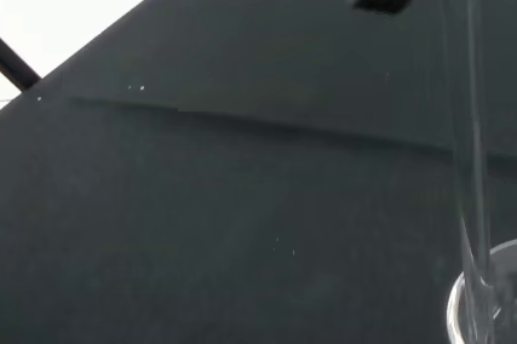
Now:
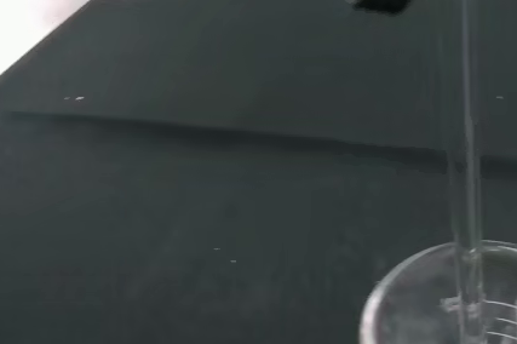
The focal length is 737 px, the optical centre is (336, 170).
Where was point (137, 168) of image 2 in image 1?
[198, 158]
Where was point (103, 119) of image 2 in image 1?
[165, 109]
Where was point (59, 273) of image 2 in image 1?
[124, 254]
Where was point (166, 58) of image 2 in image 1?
[226, 54]
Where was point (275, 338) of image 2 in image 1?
[335, 328]
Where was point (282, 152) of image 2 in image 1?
[341, 149]
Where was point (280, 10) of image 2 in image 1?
[338, 12]
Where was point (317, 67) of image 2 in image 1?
[376, 69]
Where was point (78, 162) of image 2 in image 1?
[140, 150]
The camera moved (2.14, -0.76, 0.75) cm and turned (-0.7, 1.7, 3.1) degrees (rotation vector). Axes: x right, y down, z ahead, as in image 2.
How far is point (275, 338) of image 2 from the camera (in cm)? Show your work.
Same point in image 1: (335, 328)
Lens distortion: small
Without the rotation = (335, 328) rotated by (0.7, -1.7, -3.1) degrees = (321, 319)
Disparity in x = 321 - 275 = 46 px
Pixels from centre = 321 - 336 = -15 px
Depth = (focal length * move right - pixels from centre * move ahead) / disparity = (737 * 2.14 - (-15) * 0.75) / 46 = (1577.18 - (-11.25)) / 46 = 1588.43 / 46 = 34.5 cm
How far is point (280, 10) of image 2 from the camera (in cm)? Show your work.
Same point in image 1: (338, 12)
Lens distortion: small
Without the rotation = (338, 12) rotated by (0.7, -1.7, -3.1) degrees = (307, 3)
Disparity in x = 307 - 280 = 27 px
Pixels from centre = 307 - 336 = -29 px
Depth = (focal length * move right - pixels from centre * move ahead) / disparity = (737 * 2.14 - (-29) * 0.75) / 27 = (1577.18 - (-21.75)) / 27 = 1598.93 / 27 = 59.2 cm
